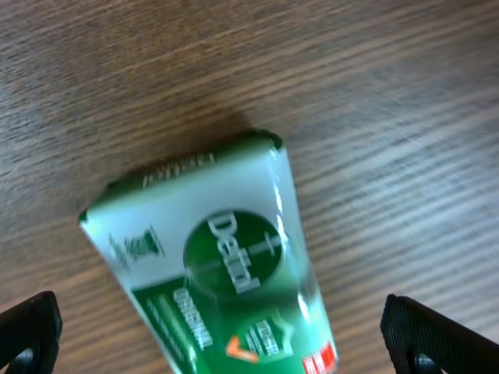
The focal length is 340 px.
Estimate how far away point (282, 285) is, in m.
0.098
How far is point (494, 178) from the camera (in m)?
0.126
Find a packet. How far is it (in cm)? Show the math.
Position in the image: (192, 226)
Edge pixels: (126, 293), (306, 248)
Span in pixels = sqrt((306 - 126)**2 + (293 - 248)**2) = 186 px
Actual span ~ 5.4 cm
Distance = focal length * actual span / span in pixels = 340 * 5.4 / 186 = 9.9 cm
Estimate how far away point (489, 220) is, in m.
0.133
